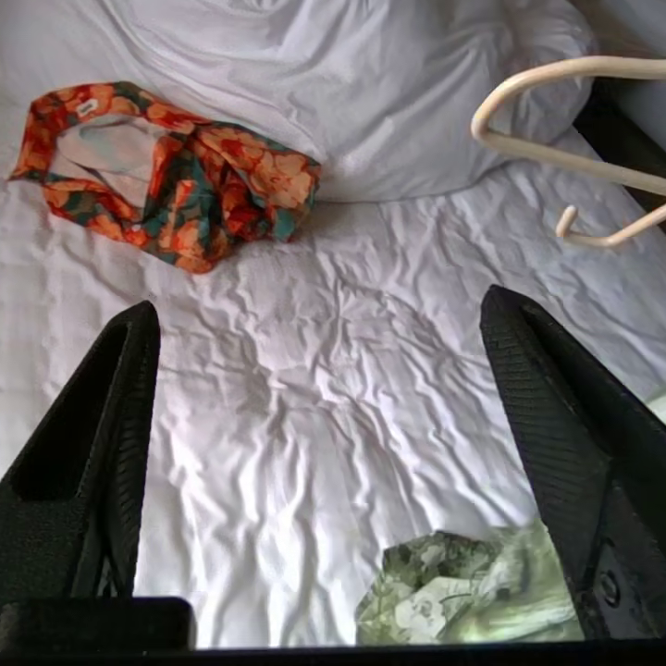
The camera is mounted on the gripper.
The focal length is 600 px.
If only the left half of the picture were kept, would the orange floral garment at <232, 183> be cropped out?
No
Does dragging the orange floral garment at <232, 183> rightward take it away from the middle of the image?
No
